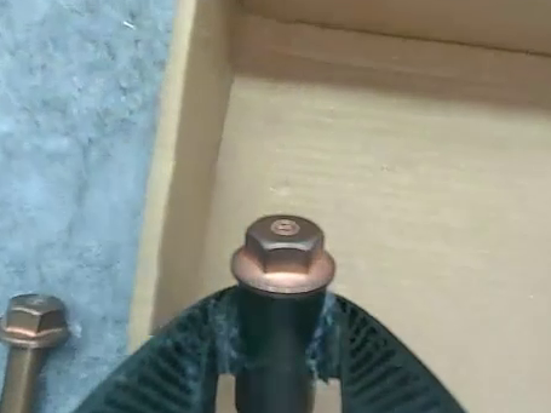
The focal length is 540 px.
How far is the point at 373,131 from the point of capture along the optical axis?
0.163 meters

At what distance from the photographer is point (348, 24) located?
0.157m

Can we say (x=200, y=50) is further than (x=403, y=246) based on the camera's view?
No

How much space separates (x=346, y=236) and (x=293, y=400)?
0.197 ft

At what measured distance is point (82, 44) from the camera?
0.167 meters

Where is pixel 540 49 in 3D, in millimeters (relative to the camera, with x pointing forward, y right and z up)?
(156, 78, 46)

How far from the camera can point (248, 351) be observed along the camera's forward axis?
0.371ft

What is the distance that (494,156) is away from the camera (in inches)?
6.35

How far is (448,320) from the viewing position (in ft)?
0.531

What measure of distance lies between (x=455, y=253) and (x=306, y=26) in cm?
8.2

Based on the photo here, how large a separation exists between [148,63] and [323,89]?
0.053 m

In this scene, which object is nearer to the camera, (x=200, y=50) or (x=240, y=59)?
(x=200, y=50)

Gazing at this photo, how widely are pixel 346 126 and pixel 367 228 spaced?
1.23 inches

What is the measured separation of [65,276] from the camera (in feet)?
0.546

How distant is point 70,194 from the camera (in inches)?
6.55

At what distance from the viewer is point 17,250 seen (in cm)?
16.7

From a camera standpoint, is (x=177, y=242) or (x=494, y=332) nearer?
(x=177, y=242)

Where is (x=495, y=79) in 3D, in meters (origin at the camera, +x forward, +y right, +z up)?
(0.161, 0.067, 0.038)

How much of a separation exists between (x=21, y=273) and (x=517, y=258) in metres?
0.148

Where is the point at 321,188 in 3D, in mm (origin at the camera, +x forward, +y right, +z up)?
(163, 14, 5)
